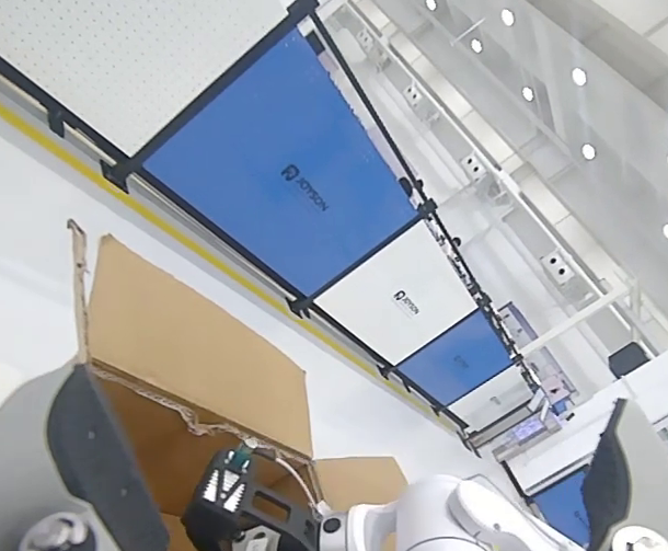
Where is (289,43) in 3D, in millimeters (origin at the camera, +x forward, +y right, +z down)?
(2472, -189, -988)

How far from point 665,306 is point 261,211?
4.91m

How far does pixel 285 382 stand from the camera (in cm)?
61.6

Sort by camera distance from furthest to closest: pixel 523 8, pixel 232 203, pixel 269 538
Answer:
pixel 523 8 > pixel 232 203 > pixel 269 538

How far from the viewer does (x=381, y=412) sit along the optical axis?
361.0 cm

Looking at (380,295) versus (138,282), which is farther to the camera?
(380,295)

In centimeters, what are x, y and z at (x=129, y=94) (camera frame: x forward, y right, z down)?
(241.5, -86.9, -75.9)

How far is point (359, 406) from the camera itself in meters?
3.36

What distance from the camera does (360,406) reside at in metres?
3.36

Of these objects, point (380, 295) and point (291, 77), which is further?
point (380, 295)

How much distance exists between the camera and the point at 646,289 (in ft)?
19.07

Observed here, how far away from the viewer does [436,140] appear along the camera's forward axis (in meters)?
6.46

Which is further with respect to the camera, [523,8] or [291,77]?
[523,8]

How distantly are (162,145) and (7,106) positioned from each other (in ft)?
2.02

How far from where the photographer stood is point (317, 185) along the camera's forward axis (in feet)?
9.63

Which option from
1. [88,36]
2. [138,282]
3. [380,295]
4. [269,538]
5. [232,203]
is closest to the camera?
[269,538]

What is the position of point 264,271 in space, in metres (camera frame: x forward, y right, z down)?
(3.157, -0.403, -0.020)

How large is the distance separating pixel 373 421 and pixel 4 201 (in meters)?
2.40

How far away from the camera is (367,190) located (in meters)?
3.07

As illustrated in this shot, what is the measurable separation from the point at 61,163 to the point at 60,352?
3.445 feet

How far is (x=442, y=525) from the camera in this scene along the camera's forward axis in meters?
0.35

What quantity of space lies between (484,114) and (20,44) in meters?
5.59

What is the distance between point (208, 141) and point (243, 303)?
0.81m
